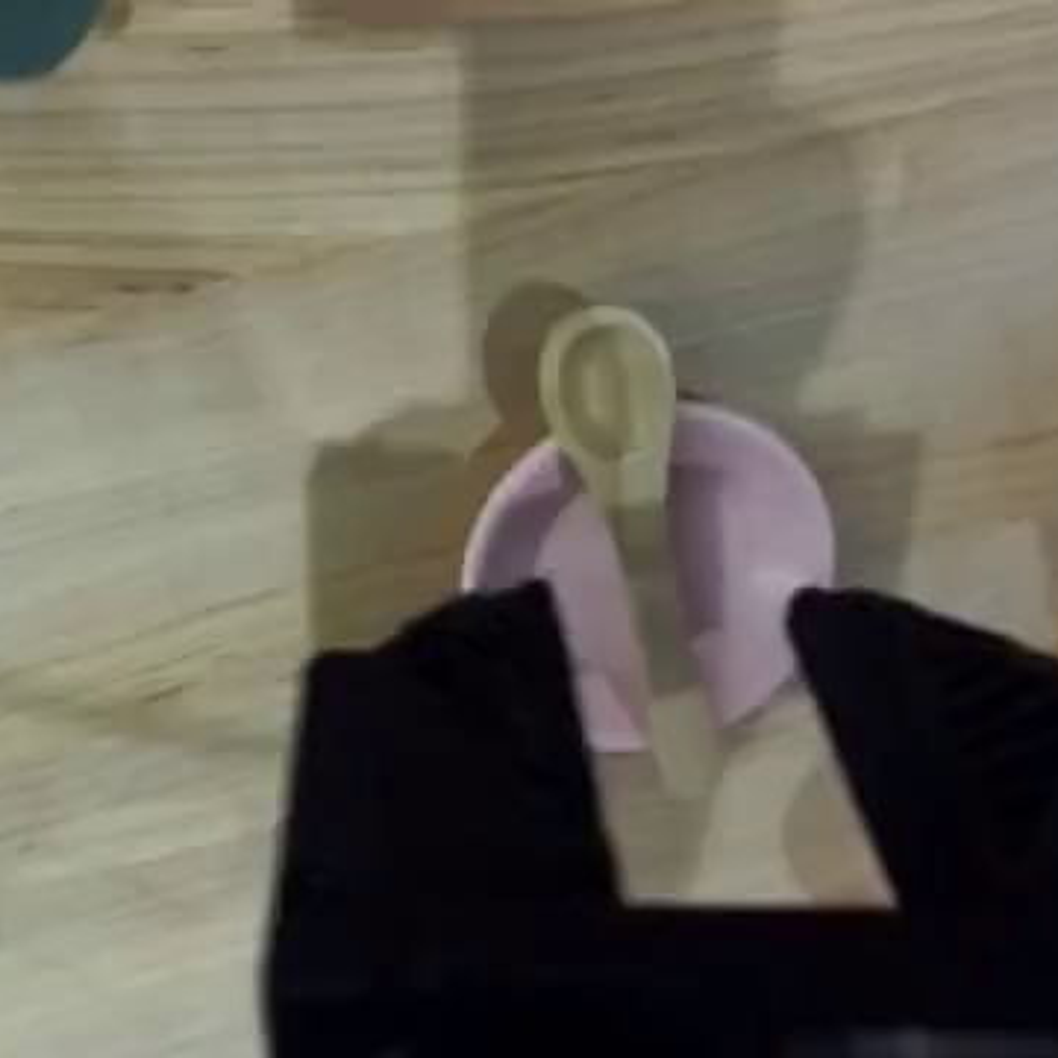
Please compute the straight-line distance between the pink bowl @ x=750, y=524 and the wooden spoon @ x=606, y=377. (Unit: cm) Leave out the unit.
4.9
